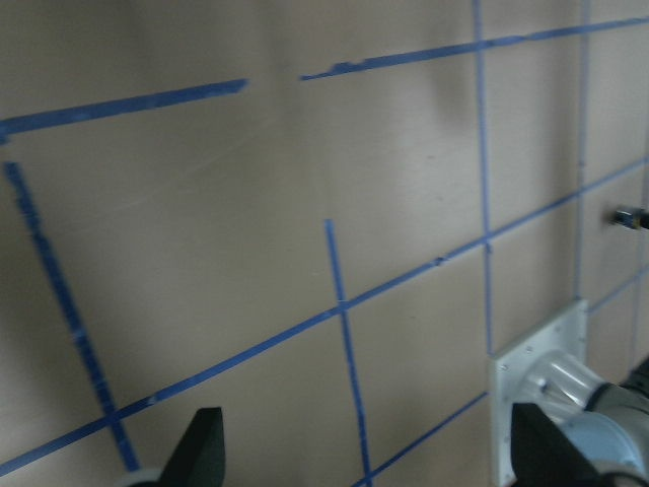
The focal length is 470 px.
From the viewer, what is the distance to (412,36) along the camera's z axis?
42.9 cm

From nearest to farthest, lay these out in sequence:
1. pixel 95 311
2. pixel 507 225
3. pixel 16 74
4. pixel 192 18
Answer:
pixel 16 74 < pixel 192 18 < pixel 95 311 < pixel 507 225

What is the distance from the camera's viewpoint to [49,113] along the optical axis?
1.015 feet

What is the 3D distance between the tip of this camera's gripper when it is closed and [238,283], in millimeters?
267

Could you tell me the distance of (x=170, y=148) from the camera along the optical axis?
1.158ft

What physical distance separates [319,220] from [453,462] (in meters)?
0.420

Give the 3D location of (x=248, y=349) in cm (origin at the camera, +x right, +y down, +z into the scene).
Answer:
(-7.4, 9.9, 43.4)

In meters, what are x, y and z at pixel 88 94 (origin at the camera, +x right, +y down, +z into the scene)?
(-0.163, -0.100, 0.318)

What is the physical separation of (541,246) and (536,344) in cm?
15.1

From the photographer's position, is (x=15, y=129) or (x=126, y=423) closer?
(x=15, y=129)

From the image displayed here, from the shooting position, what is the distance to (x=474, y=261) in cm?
55.2

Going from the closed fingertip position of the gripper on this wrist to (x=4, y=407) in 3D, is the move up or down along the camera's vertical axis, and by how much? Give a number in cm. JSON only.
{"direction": "down", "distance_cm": 6.3}

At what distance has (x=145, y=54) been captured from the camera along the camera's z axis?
328mm

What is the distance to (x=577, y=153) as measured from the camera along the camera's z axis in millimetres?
592

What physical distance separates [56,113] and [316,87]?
0.645ft

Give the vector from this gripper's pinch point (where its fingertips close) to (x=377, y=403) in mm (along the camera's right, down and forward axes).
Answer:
(44, 126, 378)

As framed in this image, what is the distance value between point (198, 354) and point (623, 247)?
2.091ft

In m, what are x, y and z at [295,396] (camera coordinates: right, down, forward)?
(-0.034, 0.156, 0.476)

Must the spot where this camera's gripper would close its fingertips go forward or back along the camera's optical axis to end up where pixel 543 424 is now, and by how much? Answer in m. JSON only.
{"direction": "back", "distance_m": 0.032}

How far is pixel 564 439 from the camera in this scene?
121 millimetres

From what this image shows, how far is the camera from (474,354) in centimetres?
60.0

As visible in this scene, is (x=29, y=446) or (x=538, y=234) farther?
(x=538, y=234)

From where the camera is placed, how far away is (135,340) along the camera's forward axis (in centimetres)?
37.9

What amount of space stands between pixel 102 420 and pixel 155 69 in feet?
0.922

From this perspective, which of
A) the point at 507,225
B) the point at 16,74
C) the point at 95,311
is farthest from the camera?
the point at 507,225

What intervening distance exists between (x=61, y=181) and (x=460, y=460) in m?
0.596

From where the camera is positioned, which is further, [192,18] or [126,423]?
[126,423]
